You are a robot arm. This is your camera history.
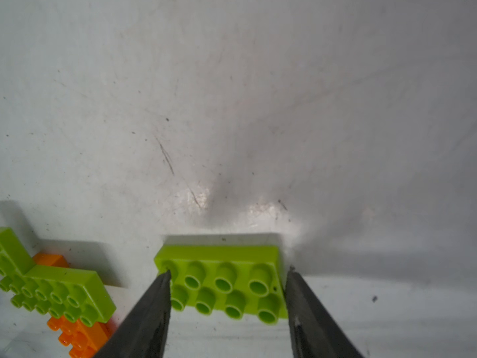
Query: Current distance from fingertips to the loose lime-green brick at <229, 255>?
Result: 11 millimetres
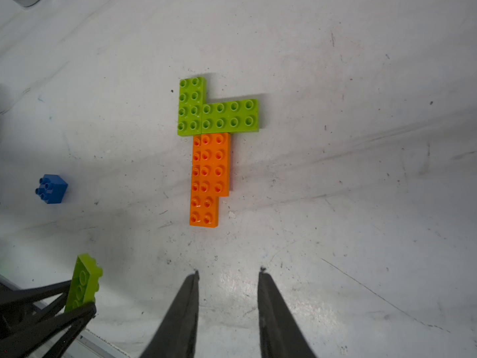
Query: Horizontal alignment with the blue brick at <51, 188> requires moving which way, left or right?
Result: left
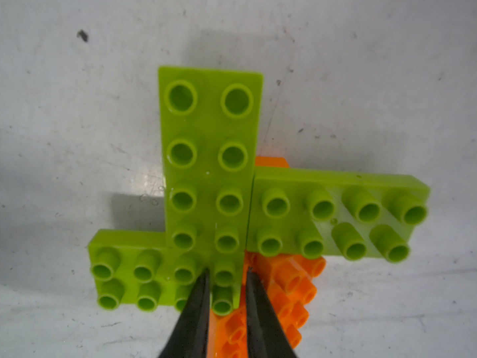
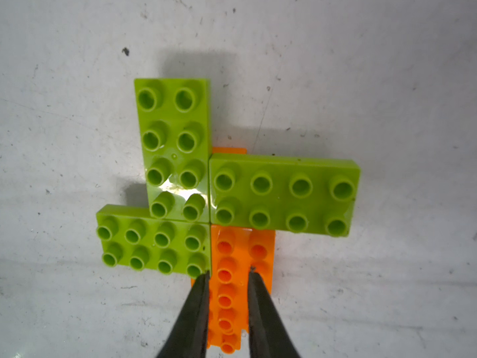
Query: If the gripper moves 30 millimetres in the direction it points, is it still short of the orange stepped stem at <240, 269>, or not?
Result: nope
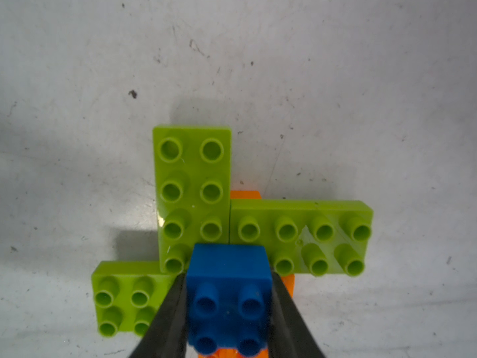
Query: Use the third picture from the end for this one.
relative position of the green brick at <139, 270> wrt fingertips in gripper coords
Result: 39 millimetres left / 7 millimetres up / 2 millimetres forward
